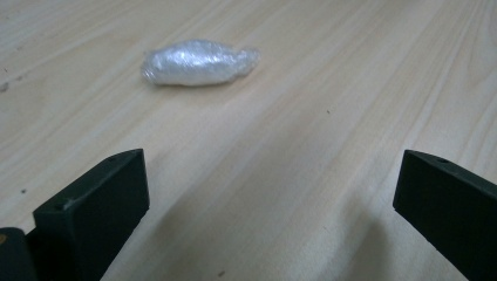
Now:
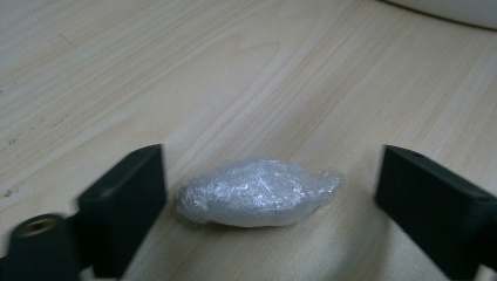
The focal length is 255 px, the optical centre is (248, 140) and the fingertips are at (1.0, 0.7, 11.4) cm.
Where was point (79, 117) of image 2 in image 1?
[70, 32]
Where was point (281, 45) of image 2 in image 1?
out of view
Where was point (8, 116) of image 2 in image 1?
[15, 33]
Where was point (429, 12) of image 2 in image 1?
out of view
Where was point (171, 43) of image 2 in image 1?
out of view
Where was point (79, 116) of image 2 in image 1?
[70, 31]
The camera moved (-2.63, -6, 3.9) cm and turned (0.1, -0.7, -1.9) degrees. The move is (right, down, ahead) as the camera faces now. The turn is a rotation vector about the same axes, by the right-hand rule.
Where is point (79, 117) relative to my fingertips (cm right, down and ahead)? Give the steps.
In image 1: (70, 32)
Lens distortion: small
Corrected for the turn = (70, 32) rotated by (-0.1, 0.7, 1.9) degrees = (78, 28)
Disparity in y = 28 − 117 = -89 px
Pixels from centre = 28 − 140 = -112 px
Depth = (focal length × move down − pixels from centre × move ahead) / disparity = (255 × (-6) − (-112) × 3.9) / (-89) = (-1530 − (-436.8)) / (-89) = -1093.2 / (-89) = 12.3 cm
Right of the camera = (x − centre x) × depth / focal length = (79 − 248) × 12.3 / 255 = -8.2 cm
Down from the camera = (y − centre y) × depth / focal length = (117 − 140) × 12.3 / 255 = -1.1 cm
From the fingertips = (right, down, depth) − fingertips = (-8.2, -1.1, 12.3) − (1.0, 0.7, 11.4) = (-9.2, -1.8, 0.9) cm
Is that point where the fingertips would close? no
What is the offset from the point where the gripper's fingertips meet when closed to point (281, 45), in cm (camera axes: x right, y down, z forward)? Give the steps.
In image 1: out of view, so can't triangulate
Depth by eye ≈ 14.2 cm
Right of the camera = (x − centre x) × depth / focal length = (281 − 248) × 14.2 / 255 = 1.8 cm
Down from the camera = (y − centre y) × depth / focal length = (45 − 140) × 14.2 / 255 = -5.3 cm
From the fingertips = (right, down, depth) − fingertips = (1.8, -5.3, 14.2) − (1.0, 0.7, 11.4) = (0.8, -6.0, 2.8) cm
Is that point where the fingertips would close? no
